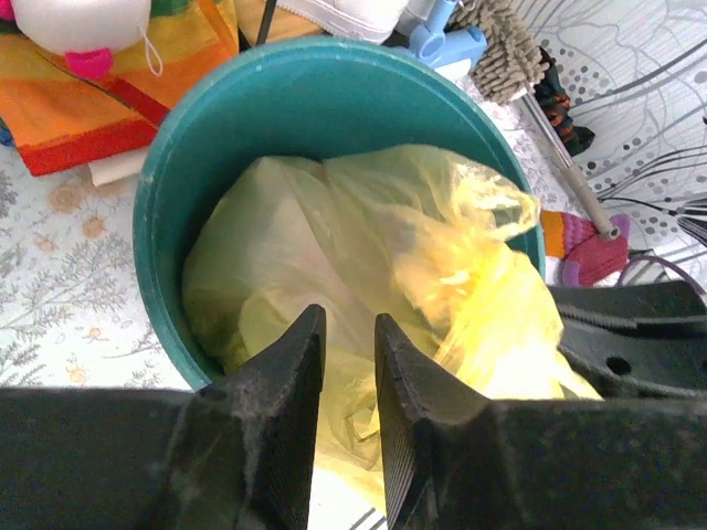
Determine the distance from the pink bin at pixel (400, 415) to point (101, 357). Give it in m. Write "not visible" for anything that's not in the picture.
not visible
What's the camera depth reading for the bin at pixel (276, 99)? Give it in m. Write "not visible" for anything that's not in the picture.
0.278 metres
